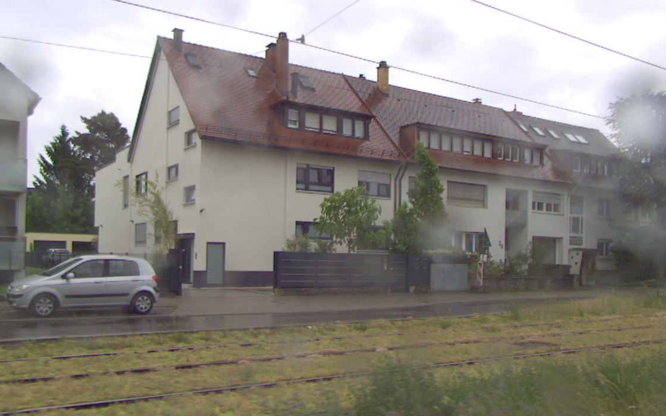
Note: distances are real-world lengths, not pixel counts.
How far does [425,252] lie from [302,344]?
694 inches

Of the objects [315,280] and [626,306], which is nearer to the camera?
[626,306]

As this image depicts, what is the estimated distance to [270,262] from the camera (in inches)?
1082

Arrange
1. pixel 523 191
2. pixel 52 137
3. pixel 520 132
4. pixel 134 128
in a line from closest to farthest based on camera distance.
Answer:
pixel 134 128 < pixel 523 191 < pixel 520 132 < pixel 52 137

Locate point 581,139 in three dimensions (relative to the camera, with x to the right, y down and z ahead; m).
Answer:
(19.29, -5.05, 48.26)

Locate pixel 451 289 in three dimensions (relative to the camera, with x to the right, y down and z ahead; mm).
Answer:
(5119, 3474, 25924)

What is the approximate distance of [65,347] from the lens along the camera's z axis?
880cm

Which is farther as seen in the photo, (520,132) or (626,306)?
(520,132)

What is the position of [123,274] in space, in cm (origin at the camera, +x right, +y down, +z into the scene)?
(-543, 164, 1454)

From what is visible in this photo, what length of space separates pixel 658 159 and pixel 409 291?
2815 centimetres

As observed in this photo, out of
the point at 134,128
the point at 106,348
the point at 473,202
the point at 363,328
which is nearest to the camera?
the point at 106,348

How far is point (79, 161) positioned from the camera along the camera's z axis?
208ft

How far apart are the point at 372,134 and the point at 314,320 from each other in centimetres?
2121

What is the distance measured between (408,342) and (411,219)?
17590 millimetres

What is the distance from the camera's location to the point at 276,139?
89.9 feet

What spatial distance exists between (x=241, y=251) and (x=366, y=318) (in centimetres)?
1444

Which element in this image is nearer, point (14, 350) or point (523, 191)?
point (14, 350)

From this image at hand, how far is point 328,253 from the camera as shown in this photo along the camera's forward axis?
23801 mm

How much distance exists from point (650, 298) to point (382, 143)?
1530 cm

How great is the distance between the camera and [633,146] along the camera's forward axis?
40868 millimetres

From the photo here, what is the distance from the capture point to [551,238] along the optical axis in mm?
40849

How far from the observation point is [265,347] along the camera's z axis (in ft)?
31.2

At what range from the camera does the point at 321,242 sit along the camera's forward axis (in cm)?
2448
